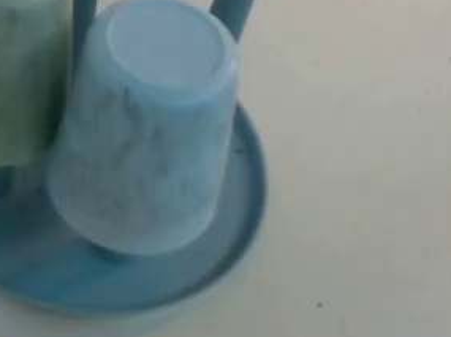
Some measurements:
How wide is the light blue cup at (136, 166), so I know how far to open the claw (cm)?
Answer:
7.0 centimeters.
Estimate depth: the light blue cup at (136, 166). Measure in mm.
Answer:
396 millimeters.
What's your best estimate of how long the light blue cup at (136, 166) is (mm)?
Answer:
114 millimeters.
